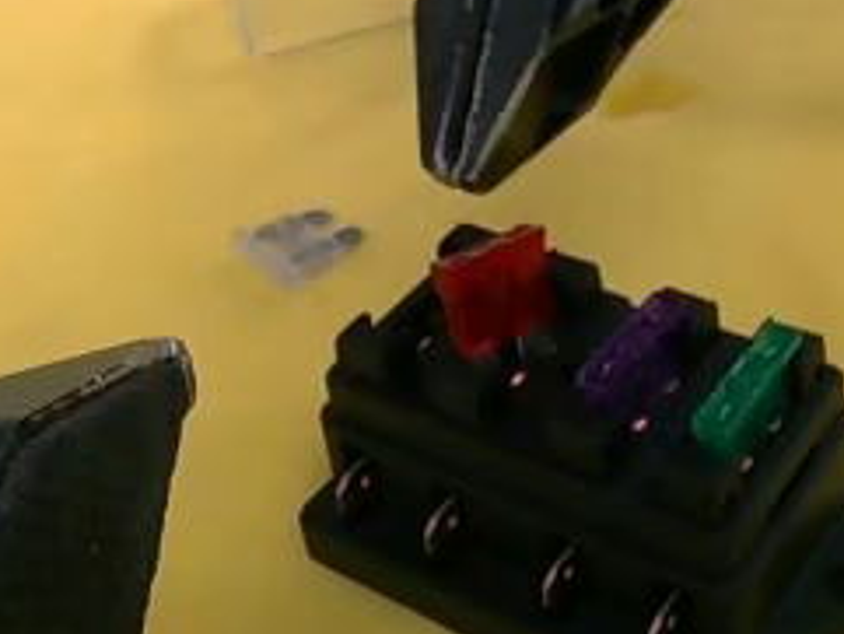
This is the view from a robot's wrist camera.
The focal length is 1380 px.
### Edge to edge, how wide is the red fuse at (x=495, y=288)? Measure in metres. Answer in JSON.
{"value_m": 0.014}

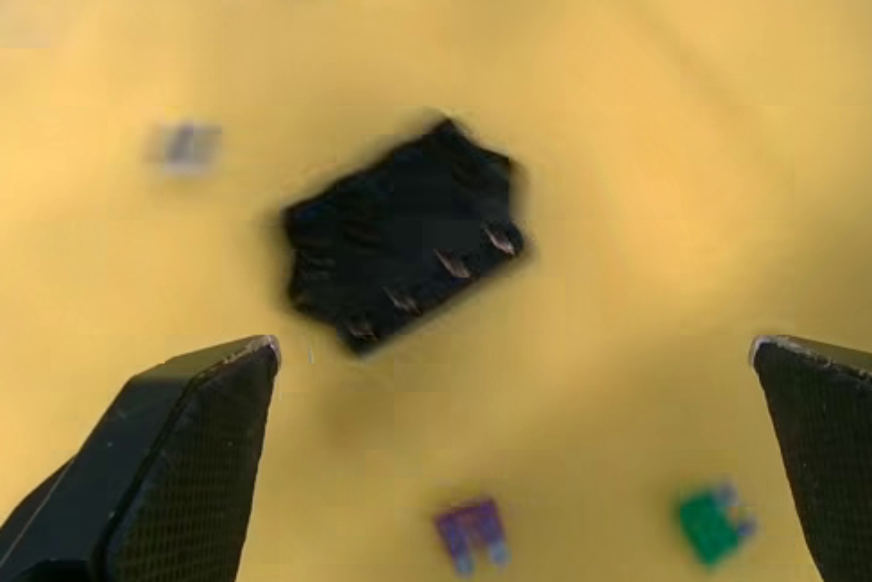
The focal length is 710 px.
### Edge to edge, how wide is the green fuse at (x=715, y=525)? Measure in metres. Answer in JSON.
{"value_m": 0.015}

